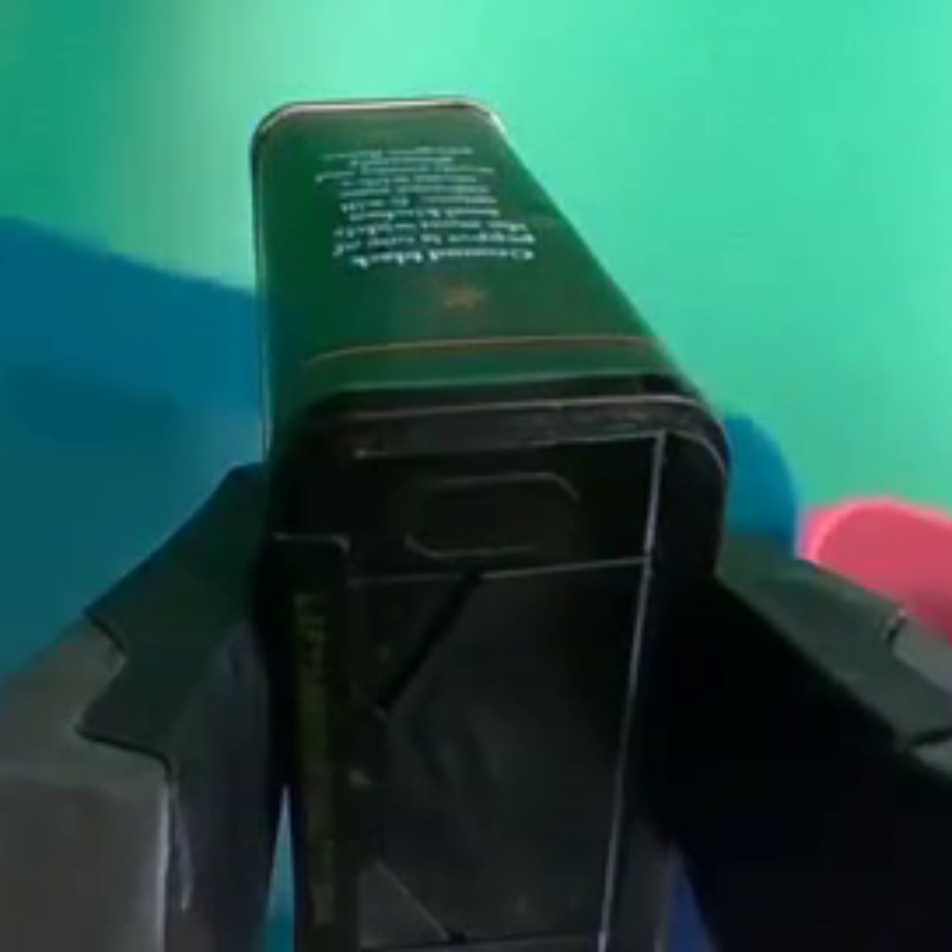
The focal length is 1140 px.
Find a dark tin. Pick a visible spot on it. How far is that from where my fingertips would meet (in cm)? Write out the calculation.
Where the fingertips would meet: pixel (452, 521), depth ≈ 10.9 cm
Dark tin: pixel (498, 456), depth ≈ 7.5 cm
Ahead = object depth − fingertip depth = 7.5 − 10.9 = -3.4 cm
Right of the fingertips ≈ 0.0 cm
Down from the fingertips ≈ -1.0 cm
Straight-line distance = √(ahead² + right² + down²) = √((-3.4)² + 0.0² + (-1.0)²) = 3.5 cm
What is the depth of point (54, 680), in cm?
6.7
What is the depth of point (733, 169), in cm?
33.2
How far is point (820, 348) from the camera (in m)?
0.326
